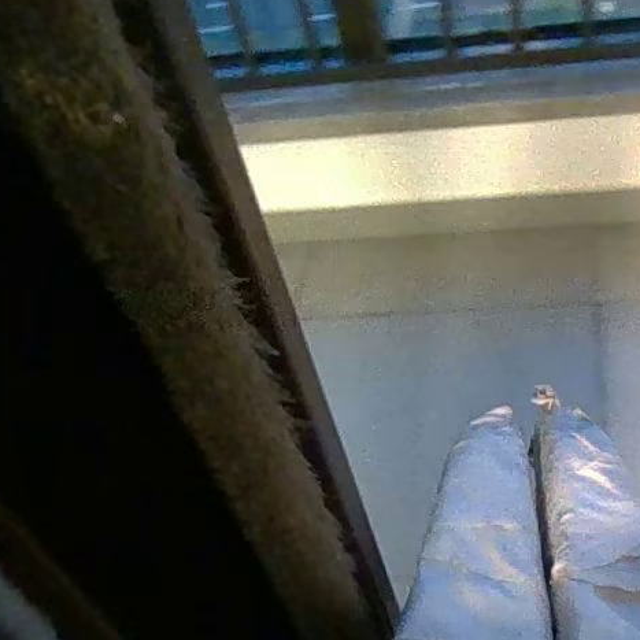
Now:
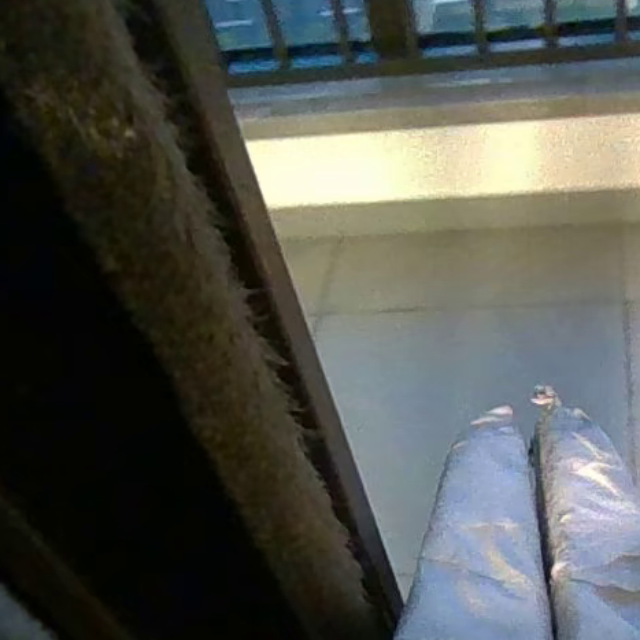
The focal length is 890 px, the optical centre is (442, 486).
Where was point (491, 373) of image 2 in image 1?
[467, 374]
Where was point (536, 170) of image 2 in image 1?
[508, 173]
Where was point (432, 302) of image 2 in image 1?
[405, 305]
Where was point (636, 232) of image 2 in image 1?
[608, 233]
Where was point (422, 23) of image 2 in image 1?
[393, 29]
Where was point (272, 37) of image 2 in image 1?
[240, 44]
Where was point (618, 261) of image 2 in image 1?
[590, 262]
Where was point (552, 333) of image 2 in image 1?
[525, 335]
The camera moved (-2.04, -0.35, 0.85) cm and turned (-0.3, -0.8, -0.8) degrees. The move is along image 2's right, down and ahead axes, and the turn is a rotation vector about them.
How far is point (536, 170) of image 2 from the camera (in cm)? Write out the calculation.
Same point in image 1: (508, 173)
Lens distortion: small
With the camera's turn undone = (508, 173) rotated by (0.3, 0.8, 0.8) degrees = (525, 168)
Disparity in x = 525 − 536 = -11 px
Pixels from centre = 525 − 442 = 83 px
Depth = (focal length × move right − pixels from centre × move ahead) ÷ disparity = (890 × (-2.04) − 83 × 0.85) ÷ (-11) = (-1815.6 − 70.55) ÷ (-11) = -1886.15 ÷ (-11) = 171.5 cm
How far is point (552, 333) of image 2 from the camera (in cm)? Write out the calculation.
Same point in image 1: (525, 335)
Lens distortion: small
With the camera's turn undone = (525, 335) rotated by (0.3, 0.8, 0.8) degrees = (540, 331)
Disparity in x = 540 − 552 = -12 px
Pixels from centre = 540 − 442 = 98 px
Depth = (focal length × move right − pixels from centre × move ahead) ÷ disparity = (890 × (-2.04) − 98 × 0.85) ÷ (-12) = (-1815.6 − 83.3) ÷ (-12) = -1898.9 ÷ (-12) = 158.2 cm
